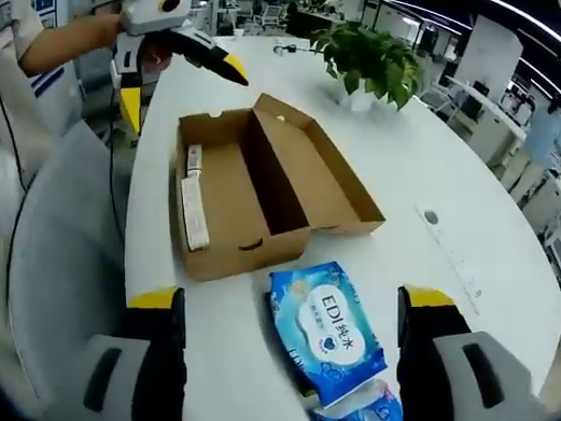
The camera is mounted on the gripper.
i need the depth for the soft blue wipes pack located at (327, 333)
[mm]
237 mm
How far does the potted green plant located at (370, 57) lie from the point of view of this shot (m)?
0.481 m
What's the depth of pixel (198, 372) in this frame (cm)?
22.4 cm
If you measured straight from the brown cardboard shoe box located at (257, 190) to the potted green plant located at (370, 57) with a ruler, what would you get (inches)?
18.9 in
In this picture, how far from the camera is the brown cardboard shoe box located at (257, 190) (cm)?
41.0 cm
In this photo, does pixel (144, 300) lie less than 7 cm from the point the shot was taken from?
no
